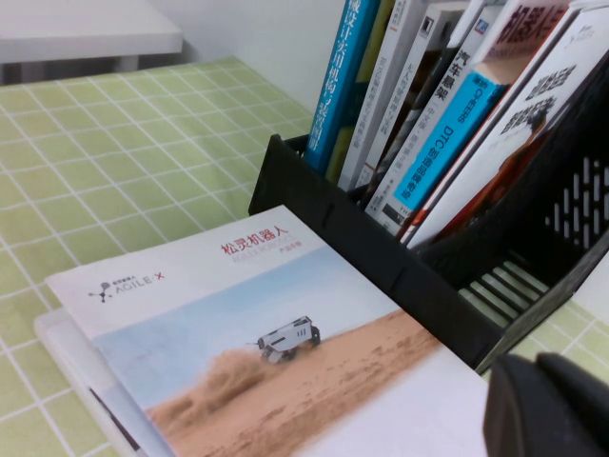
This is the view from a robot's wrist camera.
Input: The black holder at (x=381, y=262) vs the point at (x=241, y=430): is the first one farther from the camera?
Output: Yes
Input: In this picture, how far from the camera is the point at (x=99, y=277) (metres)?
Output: Maybe 0.364 metres.
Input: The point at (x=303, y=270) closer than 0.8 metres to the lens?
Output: Yes
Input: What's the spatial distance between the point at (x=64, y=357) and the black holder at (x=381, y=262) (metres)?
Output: I'd say 0.224 metres.
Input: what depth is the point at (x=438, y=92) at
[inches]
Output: Roughly 15.2 inches.
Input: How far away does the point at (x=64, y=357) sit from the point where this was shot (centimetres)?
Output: Its depth is about 33.3 centimetres.
